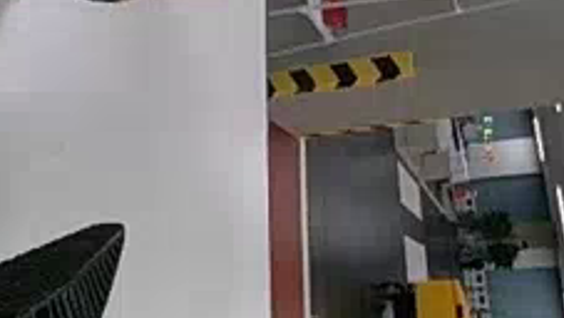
Comparing the spot at pixel column 356, row 299 and the spot at pixel column 403, row 199, the more distant object is the spot at pixel column 403, row 199.
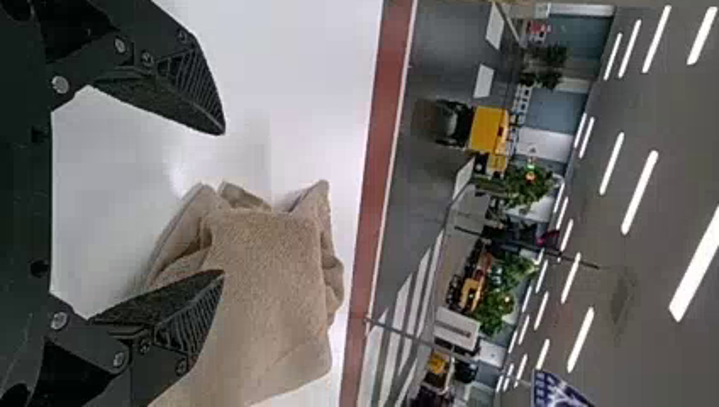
Comparing the spot at pixel column 541, row 105 and the spot at pixel column 623, row 156, the more distant object is the spot at pixel column 541, row 105.
